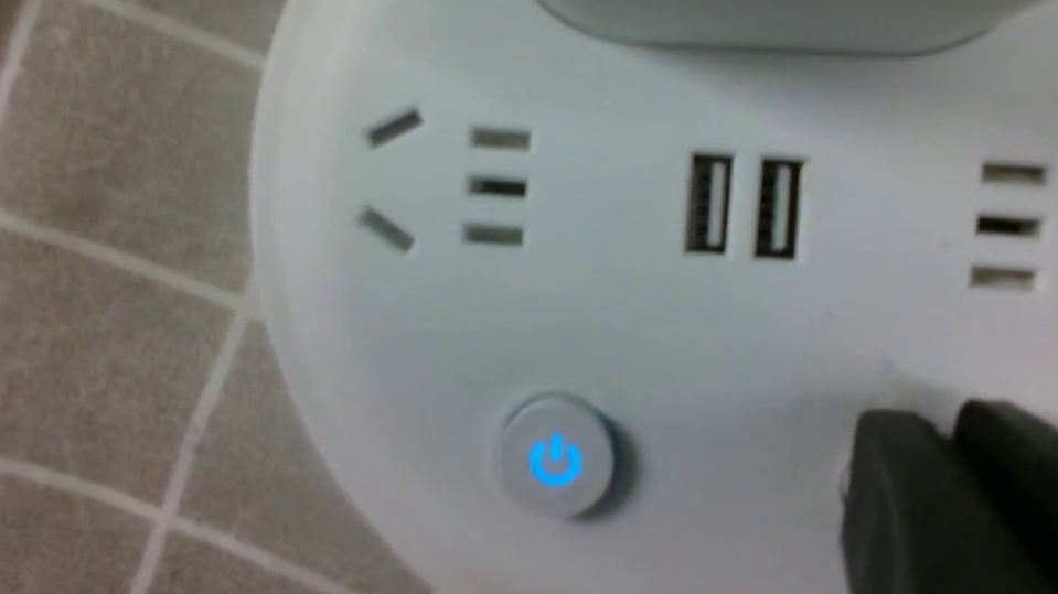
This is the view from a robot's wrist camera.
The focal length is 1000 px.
### What does the button near (x=558, y=446) measure across? Measure in centimetres.
1.5

### For this image, determine the depth of the button near (x=558, y=446). Measure in centimetres.
12.8

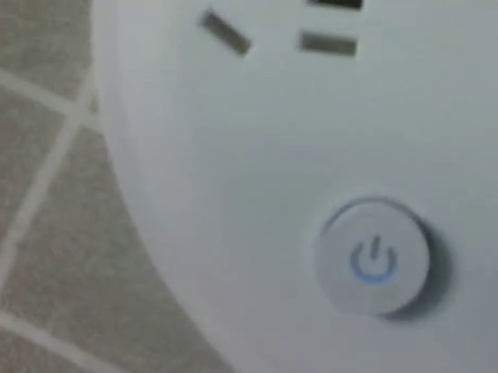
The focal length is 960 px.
### What does the plain round button measure across? Measure in centimetres.
1.6

### For this image, determine the depth of the plain round button. Measure in centimetres.
13.5

